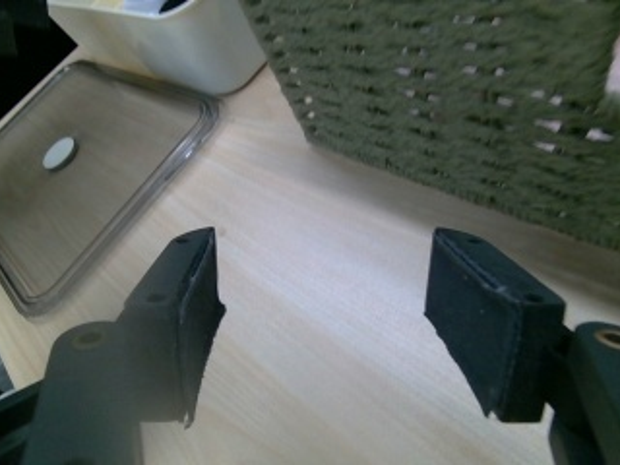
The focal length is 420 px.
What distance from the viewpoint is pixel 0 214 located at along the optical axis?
355 mm

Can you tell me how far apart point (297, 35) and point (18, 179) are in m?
0.332

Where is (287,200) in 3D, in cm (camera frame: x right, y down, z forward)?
(-1.3, -1.9, 24.6)

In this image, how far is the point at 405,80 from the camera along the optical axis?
0.166m

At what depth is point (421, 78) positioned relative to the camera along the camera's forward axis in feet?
0.526

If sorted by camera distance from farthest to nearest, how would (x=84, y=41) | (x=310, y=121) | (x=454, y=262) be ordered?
1. (x=84, y=41)
2. (x=310, y=121)
3. (x=454, y=262)

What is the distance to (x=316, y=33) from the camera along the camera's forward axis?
0.176m

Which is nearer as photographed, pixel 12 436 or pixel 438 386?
pixel 12 436

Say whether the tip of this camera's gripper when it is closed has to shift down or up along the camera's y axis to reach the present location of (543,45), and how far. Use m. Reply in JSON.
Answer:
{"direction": "up", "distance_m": 0.059}

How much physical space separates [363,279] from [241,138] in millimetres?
146

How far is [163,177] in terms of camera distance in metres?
0.295

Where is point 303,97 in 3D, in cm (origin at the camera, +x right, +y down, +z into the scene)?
(-0.4, -7.2, 22.5)

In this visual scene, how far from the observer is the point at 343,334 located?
192 millimetres

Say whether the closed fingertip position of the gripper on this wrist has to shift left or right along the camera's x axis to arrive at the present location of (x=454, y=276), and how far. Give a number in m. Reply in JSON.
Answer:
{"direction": "right", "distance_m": 0.028}

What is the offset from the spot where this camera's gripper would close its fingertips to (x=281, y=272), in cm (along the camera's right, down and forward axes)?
(-1.7, 1.5, 10.9)

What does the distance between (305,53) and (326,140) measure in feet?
0.203

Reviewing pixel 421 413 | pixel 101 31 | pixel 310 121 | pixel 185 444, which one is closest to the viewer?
pixel 421 413

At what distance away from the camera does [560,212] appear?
0.560 ft

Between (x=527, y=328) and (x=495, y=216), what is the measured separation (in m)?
0.137

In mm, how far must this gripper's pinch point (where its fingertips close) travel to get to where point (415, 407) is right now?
90

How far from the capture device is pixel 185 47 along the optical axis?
0.284m

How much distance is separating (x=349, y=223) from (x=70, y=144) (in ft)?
0.947

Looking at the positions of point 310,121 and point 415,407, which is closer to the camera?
point 415,407

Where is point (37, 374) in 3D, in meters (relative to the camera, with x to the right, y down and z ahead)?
(-0.164, 0.086, 0.244)

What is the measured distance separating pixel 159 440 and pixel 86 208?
194mm

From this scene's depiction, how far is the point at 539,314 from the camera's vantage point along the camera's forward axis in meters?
0.069

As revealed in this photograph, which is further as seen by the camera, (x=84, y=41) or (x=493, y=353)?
(x=84, y=41)
